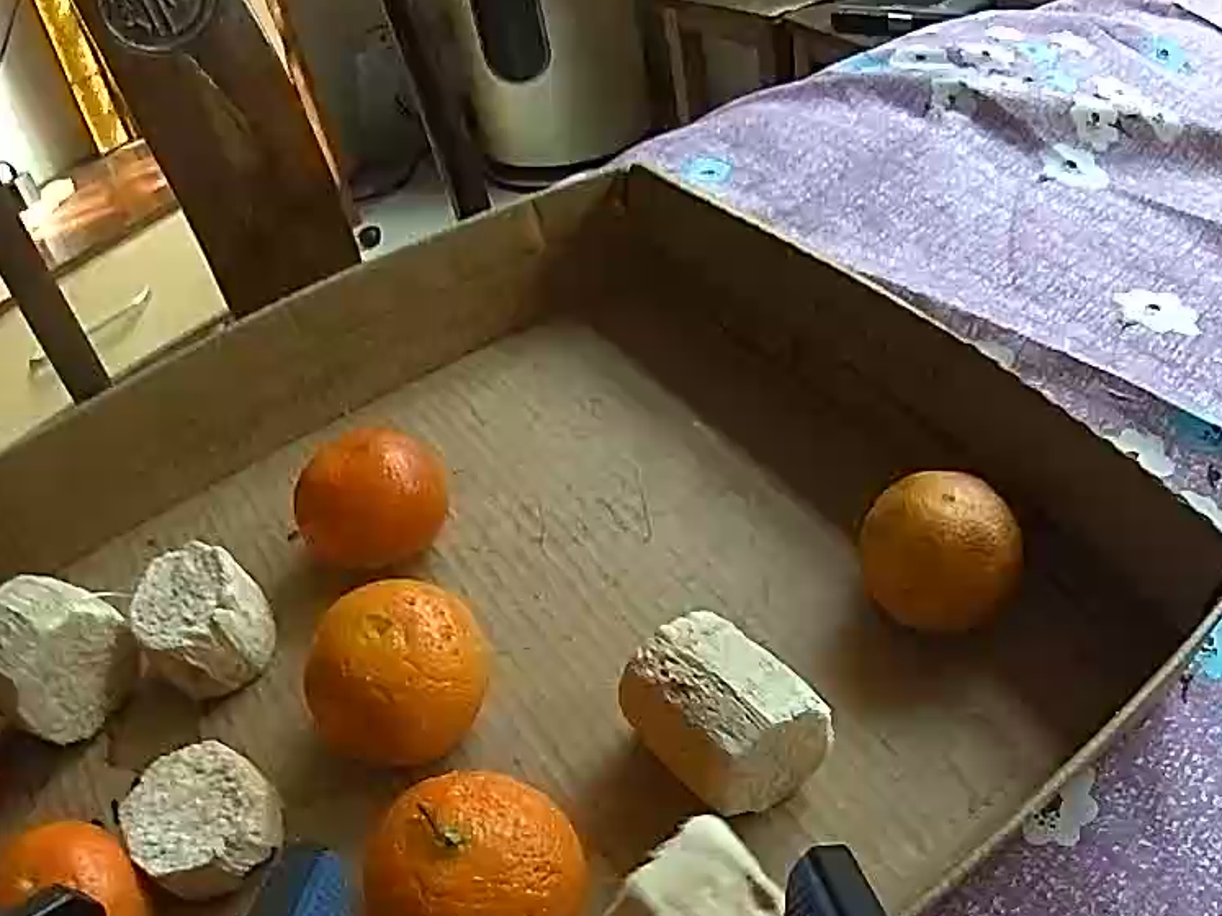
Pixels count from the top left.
If someone dragged the shallow cardboard tray at pixel (671, 408) to the pale chunk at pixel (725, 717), would that drag bring the object closer to the camera or farther from it?
=> closer
relative to the pale chunk, is the shallow cardboard tray at pixel (671, 408) down or up in the photo
=> up
Does the pale chunk span less than 9 centimetres in width? (Y/N)
=> Y
